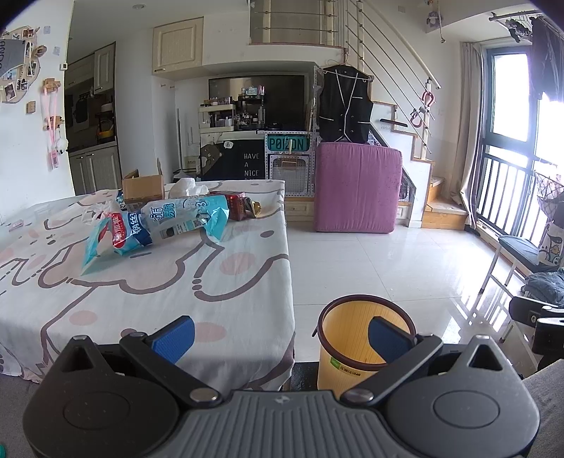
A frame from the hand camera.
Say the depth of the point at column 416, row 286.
roughly 1.56 m
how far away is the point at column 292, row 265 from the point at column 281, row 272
roughly 1.47 m
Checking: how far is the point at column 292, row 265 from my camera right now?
roughly 1.78 m
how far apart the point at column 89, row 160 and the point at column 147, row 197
roughly 2.52 m
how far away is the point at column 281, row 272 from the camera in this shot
roughly 0.31 m
